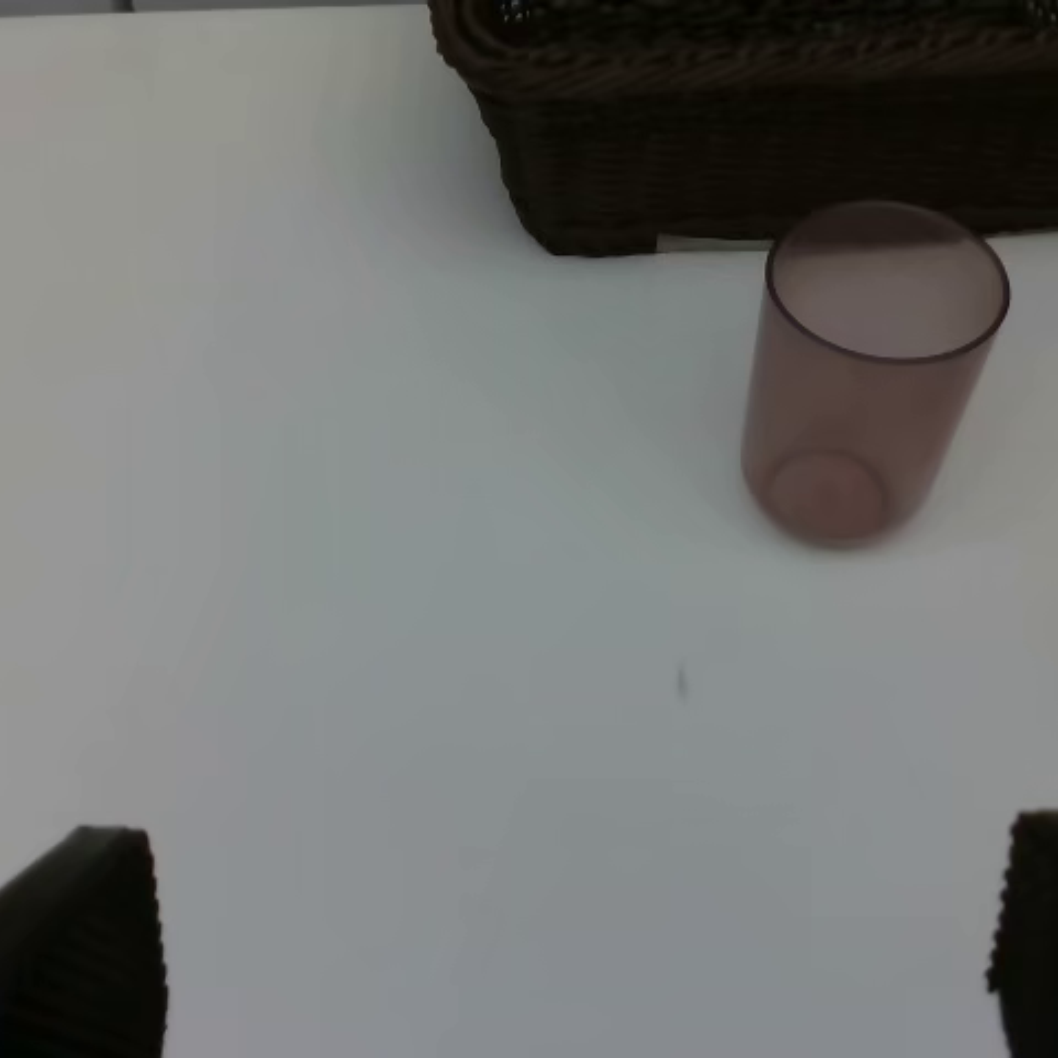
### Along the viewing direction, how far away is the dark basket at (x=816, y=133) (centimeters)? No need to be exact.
Approximately 48 cm.

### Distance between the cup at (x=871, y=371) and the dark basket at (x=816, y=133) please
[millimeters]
145 mm or so.

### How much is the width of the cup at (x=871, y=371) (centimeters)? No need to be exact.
I'd estimate 7 cm.

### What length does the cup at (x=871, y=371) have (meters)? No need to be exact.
Roughly 0.11 m.

